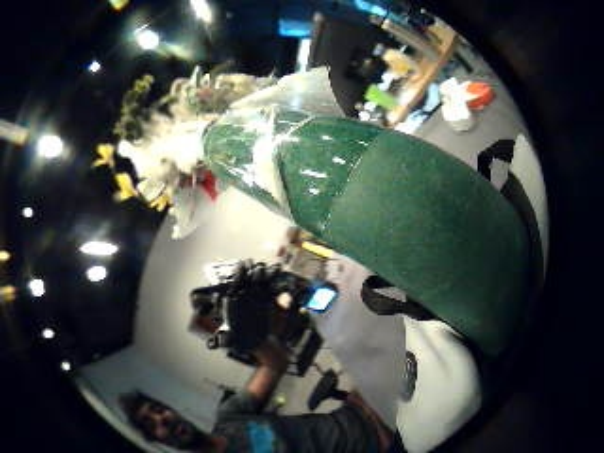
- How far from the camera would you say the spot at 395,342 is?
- 204 millimeters.
